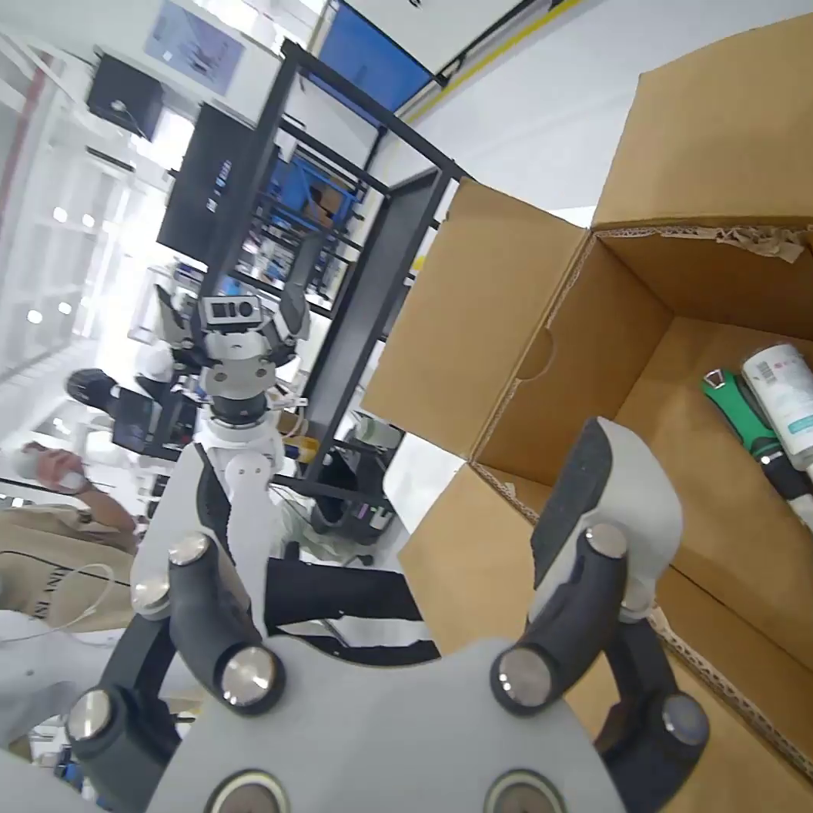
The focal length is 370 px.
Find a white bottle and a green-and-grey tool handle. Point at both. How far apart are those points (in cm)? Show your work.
White bottle: at (801, 393), depth ≈ 24.8 cm
Green-and-grey tool handle: at (729, 393), depth ≈ 29.6 cm
Difference in the image plane ≈ 1.7 cm
Depth difference = 29.6 − 24.8 = 4.8 cm
Total distance = √(difference in the image plane² + depth difference²) = √(1.7² + 4.8²) = 5.1 cm
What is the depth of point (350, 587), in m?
1.090
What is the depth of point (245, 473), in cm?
43.4
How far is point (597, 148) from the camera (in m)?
1.414
